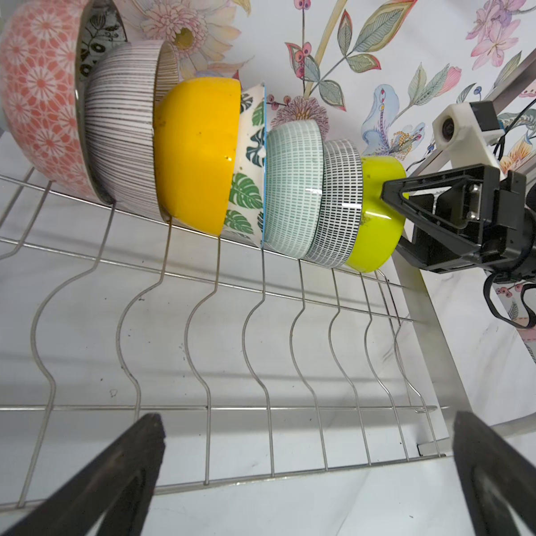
how much to move the arm left or right and up or down so it lines up with the leaf-print bowl at (x=243, y=218)
In centimetres, please.
4.7 cm left, 1.7 cm up

Based on the wrist camera, what up or down move of the end effector aligns it with the pink bowl at (x=59, y=36), in centimetres?
11.4 cm up

How much approach distance remains between the fingertips and the pink bowl at (x=59, y=36), in centimetres?
about 11.7 cm

Where along the depth axis is the dish rack at (x=91, y=315), counting from the camera, in centimetres?
about 20.4 cm

Tell me the distance between the camera and the leaf-print bowl at (x=243, y=218). In centimetres, please.
about 21.5 cm

In the photo, does the pink bowl at (x=59, y=36) appear to the left of the hand?
yes

Q: lateral offset of the dish rack at (x=91, y=315) from the end effector's fingertips. In centimetres, please.
14.8 cm left

